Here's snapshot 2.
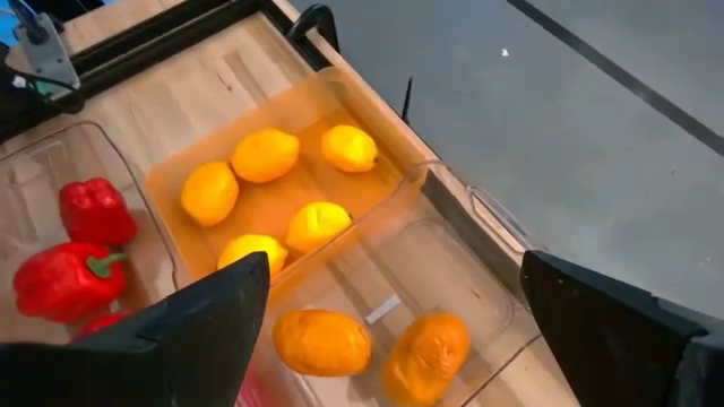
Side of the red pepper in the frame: left.
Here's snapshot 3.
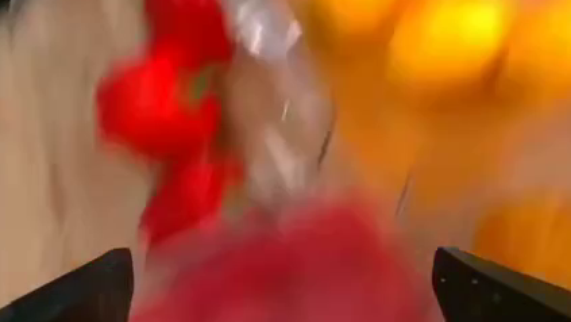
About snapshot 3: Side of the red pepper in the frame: left.
